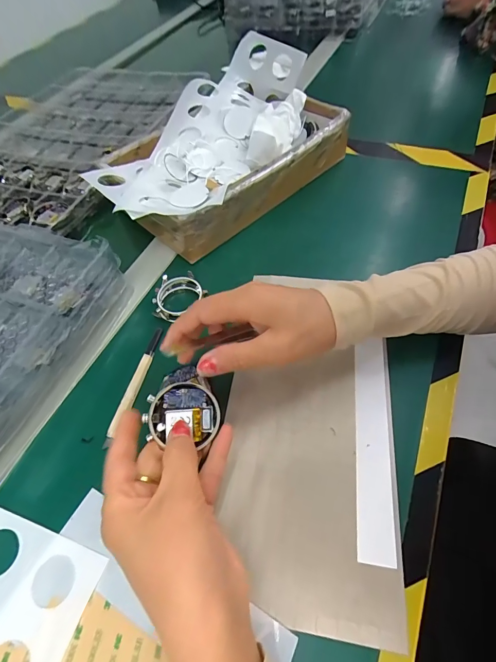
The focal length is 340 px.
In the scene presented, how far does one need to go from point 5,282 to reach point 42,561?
0.851 ft

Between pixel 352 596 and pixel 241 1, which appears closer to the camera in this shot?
pixel 352 596

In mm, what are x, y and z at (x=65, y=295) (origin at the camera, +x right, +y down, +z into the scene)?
(-173, -33, 324)

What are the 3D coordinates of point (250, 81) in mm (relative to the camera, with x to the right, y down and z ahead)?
(4, -363, 499)

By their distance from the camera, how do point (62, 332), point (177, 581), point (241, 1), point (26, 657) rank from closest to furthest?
point (177, 581)
point (26, 657)
point (62, 332)
point (241, 1)

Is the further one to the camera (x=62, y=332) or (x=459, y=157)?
(x=459, y=157)

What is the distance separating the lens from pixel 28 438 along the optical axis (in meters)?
0.297

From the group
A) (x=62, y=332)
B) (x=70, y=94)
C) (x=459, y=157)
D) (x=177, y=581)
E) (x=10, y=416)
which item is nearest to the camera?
(x=177, y=581)

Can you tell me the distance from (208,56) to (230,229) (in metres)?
0.885

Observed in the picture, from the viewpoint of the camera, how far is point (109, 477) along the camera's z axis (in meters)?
0.200

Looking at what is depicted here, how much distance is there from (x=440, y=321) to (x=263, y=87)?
44.1 centimetres

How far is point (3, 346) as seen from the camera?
29.4 centimetres

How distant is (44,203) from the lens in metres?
0.437

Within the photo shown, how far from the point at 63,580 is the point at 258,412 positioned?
0.562 ft

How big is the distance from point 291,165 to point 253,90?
21.6 centimetres

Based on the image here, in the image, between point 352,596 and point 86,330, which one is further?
point 86,330

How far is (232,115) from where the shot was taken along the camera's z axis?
1.473 ft

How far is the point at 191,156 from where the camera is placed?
0.397 meters

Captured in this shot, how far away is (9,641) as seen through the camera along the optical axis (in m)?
0.211

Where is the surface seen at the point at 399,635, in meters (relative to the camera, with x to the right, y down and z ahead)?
(0.086, 0.174, 0.196)

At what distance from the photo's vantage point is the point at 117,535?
17.5cm

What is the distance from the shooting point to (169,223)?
35.3 cm

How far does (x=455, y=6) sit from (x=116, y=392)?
1140mm
